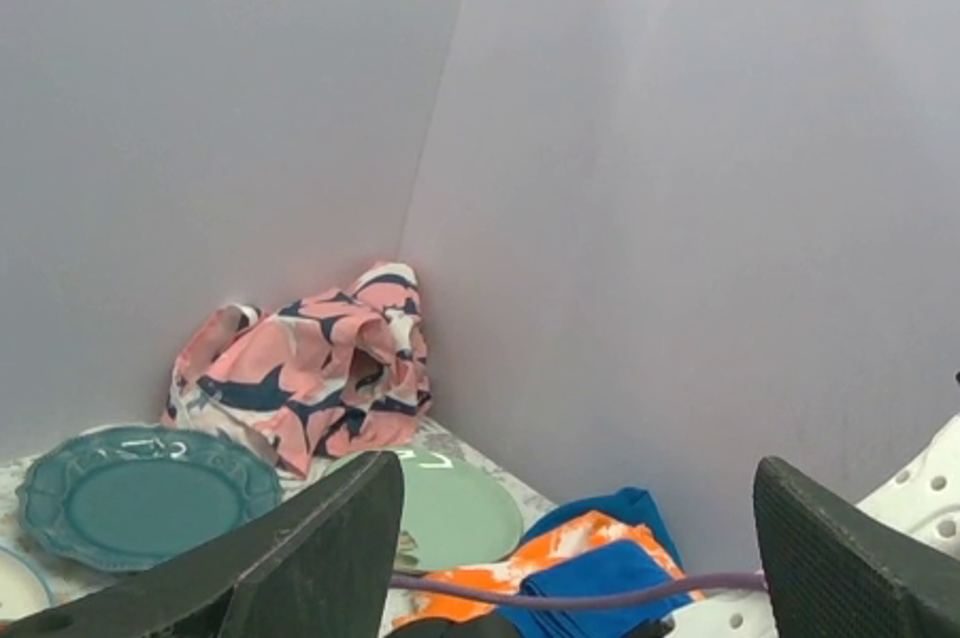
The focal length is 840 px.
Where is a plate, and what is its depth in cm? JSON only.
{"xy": [124, 498], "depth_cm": 70.3}
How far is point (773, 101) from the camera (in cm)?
74.6
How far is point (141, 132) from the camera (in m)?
0.711
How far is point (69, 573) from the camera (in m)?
0.626
